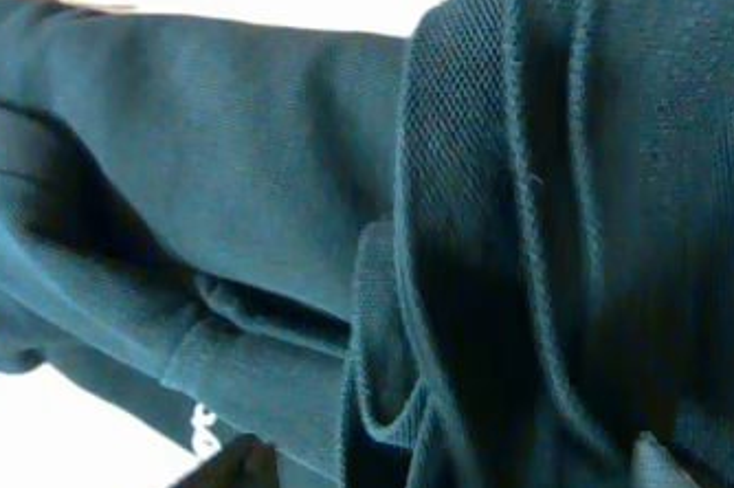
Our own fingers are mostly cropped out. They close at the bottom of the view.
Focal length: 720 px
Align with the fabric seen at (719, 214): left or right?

right

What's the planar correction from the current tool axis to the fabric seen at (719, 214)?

0.035m to the right; 0.031m up

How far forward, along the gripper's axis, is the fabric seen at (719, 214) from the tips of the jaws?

about 0.015m

